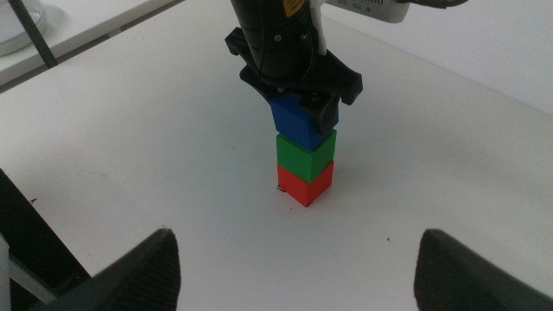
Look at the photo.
### aim check on the green cube at [306, 162], tolerance 0.04 m
No.

### Is the gripper going to be short of the green cube at [306, 162] even after moving 0.4 m in the direction it points?
No.

